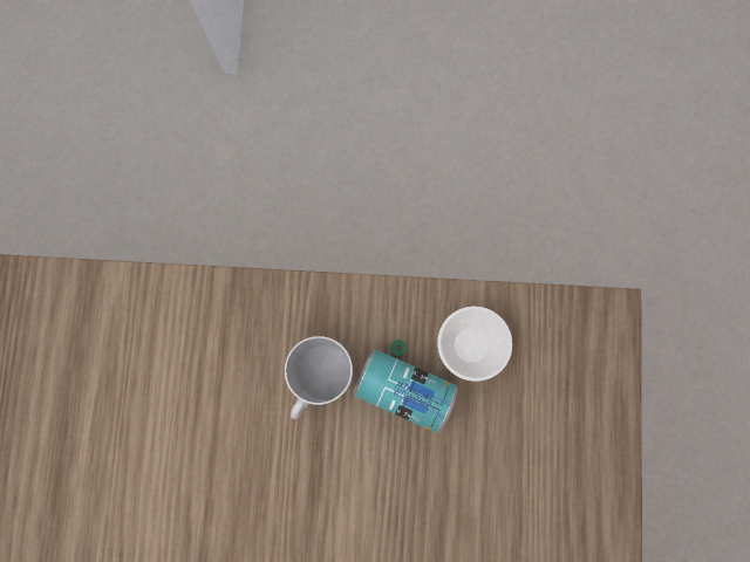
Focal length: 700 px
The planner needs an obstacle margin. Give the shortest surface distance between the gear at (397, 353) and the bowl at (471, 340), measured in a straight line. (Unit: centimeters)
About 4.7 centimetres.
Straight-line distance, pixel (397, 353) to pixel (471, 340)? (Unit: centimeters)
About 10.1 centimetres.
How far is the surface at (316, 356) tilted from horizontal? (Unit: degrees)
About 0°.
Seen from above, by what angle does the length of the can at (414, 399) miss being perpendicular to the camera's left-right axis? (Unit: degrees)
About 66°.
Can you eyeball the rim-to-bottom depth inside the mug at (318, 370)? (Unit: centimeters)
About 10.0 centimetres.
